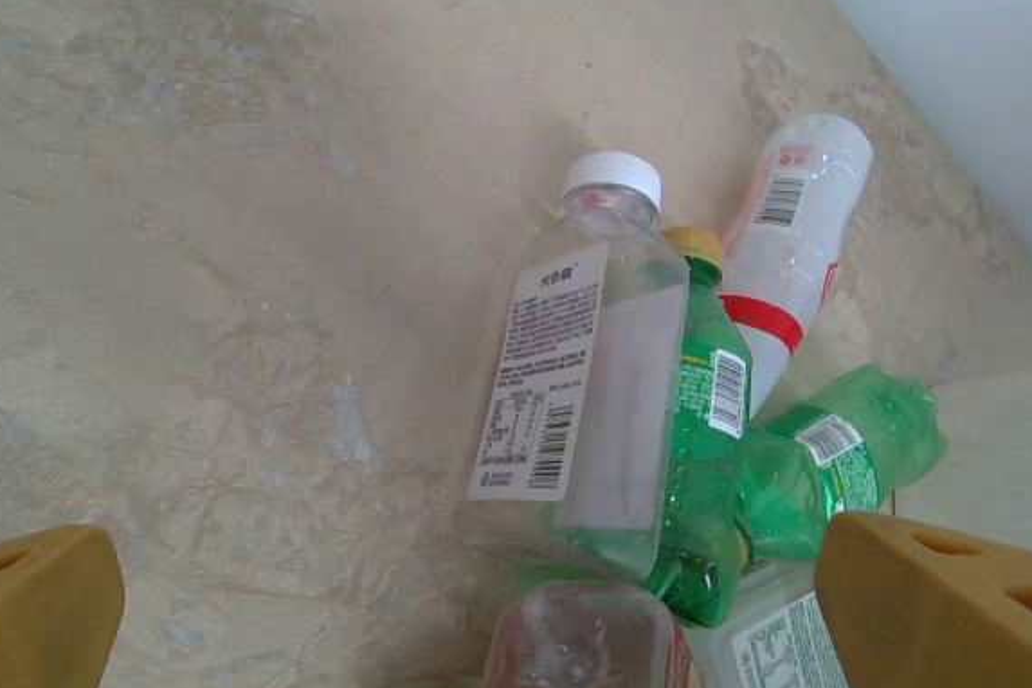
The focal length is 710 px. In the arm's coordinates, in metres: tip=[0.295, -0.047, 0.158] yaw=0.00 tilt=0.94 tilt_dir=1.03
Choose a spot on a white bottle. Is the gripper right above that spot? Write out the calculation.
White bottle: at (564, 496)
Going straight down, the gripper lands at: (180, 532)
Error right in the picture ≈ 0.094 m
Error up in the picture ≈ 0.011 m
Picture right, in the arm's axes = (cos(yaw), sin(yaw)) = (cos(0.00), sin(0.00)) = (1.000, 0.000)
Picture up, in the arm's axes = (-sin(yaw), cos(yaw)) = (0.000, 1.000)
Move = error right × picture right + error up × picture up = 0.094 × (1.000, 0.000) + 0.011 × (0.000, 1.000) = (0.094, 0.011) m
Goal = tip + move = (0.295, -0.047) + (0.094, 0.011) = (0.389, -0.036) m
Distance to move = √(0.094² + 0.011²) = 0.095 m
Lined up (within 0.02 m)? 0.095 ≥ 0.02, so no
